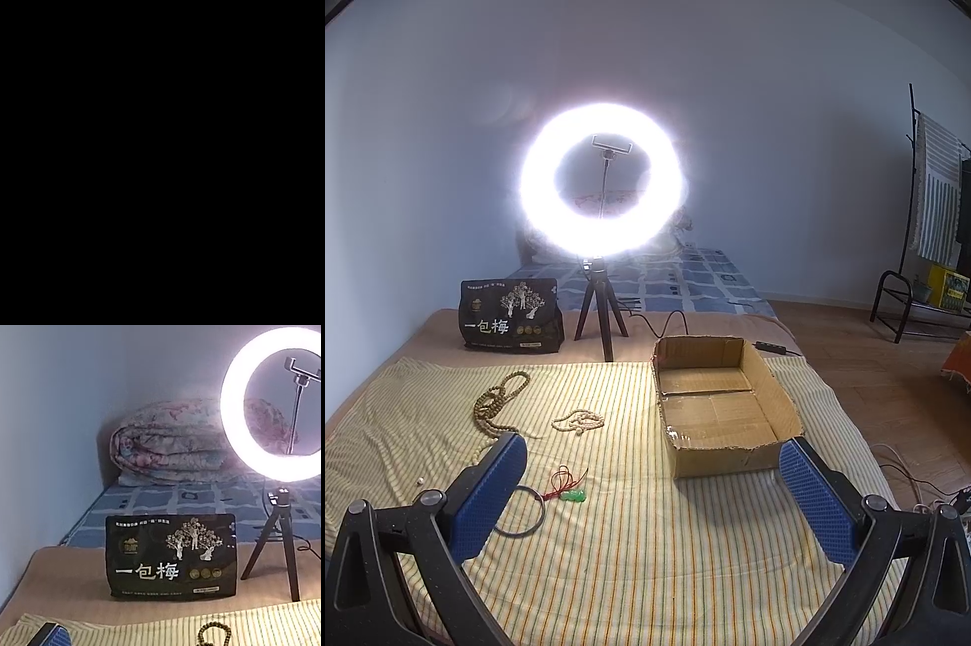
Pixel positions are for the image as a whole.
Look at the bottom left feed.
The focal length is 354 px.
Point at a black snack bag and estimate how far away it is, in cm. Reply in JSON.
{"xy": [171, 556], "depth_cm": 62.0}
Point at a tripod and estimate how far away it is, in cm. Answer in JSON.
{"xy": [281, 499], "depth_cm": 61.7}
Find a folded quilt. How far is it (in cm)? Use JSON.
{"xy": [167, 442], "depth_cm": 133.3}
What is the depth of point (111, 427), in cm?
146.9
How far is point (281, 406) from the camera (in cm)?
177.9
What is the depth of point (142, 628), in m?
0.545
